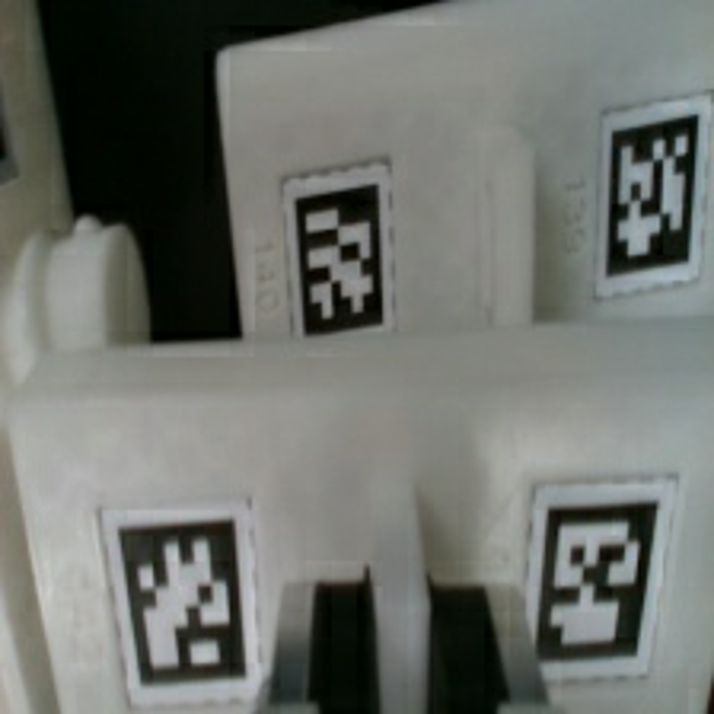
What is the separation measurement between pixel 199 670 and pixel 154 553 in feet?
0.048

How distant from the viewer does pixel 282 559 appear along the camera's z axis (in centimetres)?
8.1

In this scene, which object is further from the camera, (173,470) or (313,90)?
(313,90)

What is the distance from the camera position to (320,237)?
0.120m

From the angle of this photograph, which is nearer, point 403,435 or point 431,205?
point 403,435

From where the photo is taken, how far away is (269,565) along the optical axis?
0.081 meters

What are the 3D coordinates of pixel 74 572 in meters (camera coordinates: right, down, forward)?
(-0.046, 0.020, 0.080)

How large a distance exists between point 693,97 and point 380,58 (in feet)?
0.232

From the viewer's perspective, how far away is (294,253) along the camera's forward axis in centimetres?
12.1

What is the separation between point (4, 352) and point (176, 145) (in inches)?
1.90

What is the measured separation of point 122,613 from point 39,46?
0.279 ft

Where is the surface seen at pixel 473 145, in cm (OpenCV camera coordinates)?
(2.6, -2.7, 11.6)

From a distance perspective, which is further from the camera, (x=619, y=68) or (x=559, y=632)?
(x=619, y=68)

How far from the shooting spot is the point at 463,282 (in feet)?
0.400

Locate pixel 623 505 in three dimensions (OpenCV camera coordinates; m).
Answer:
(0.041, 0.014, 0.079)

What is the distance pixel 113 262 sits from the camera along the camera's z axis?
0.100 metres

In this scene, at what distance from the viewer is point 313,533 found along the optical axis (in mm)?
80

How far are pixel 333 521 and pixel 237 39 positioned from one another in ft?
0.253

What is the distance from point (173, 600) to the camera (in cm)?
8.2

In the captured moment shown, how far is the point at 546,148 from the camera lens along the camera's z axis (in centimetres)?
11.6
